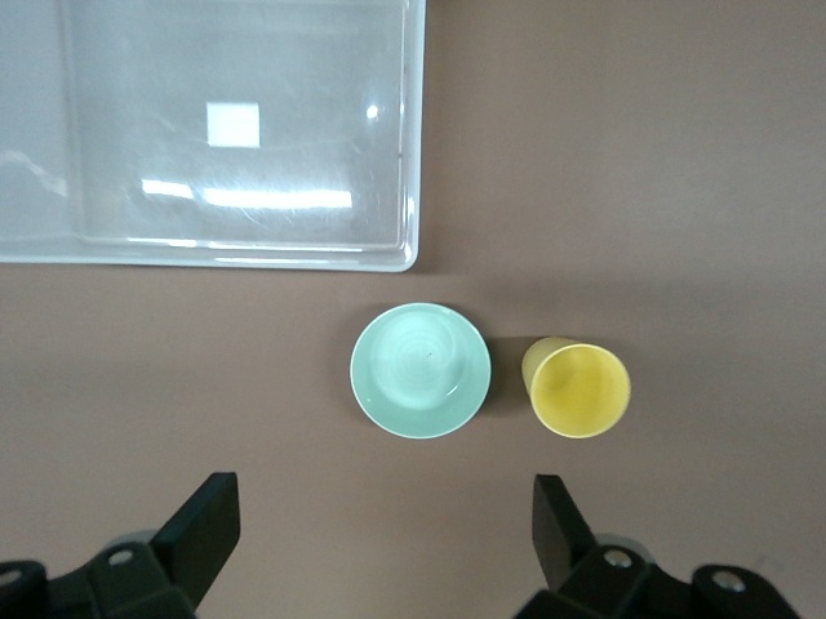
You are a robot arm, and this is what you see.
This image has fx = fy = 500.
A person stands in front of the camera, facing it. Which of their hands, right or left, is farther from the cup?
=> right
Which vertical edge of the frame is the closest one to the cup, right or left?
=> right
